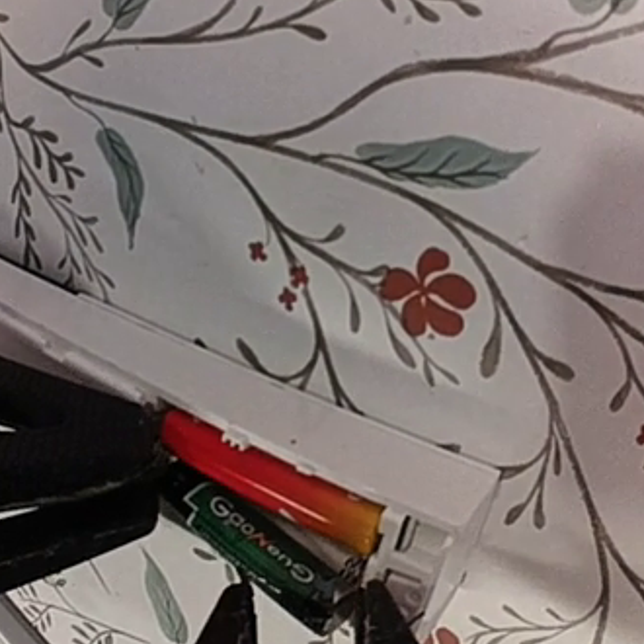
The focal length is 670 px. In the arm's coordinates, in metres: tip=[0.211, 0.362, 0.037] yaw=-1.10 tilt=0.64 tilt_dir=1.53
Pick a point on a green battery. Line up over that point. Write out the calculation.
Green battery: at (301, 582)
Spot straight below the gripper: (335, 575)
Offset right in the image ≈ -0.004 m
Offset up in the image ≈ 0.000 m
Image right, in the arm's axes = (cos(yaw), sin(yaw)) = (cos(-1.10), sin(-1.10)) = (0.454, -0.891)
Image up, in the arm's axes = (-sin(yaw), cos(yaw)) = (0.891, 0.454)
Move = offset right · image right + offset up · image up = -0.004 · (0.454, -0.891) + 0.000 · (0.891, 0.454) = (-0.002, 0.004) m
New position = tip + move = (0.211, 0.362) + (-0.002, 0.004) = (0.209, 0.366) m
Length of the move = √((-0.002)² + 0.004²) = 0.004 m
Lined up before moving (within 0.02 m)? 0.004 < 0.02, so yes
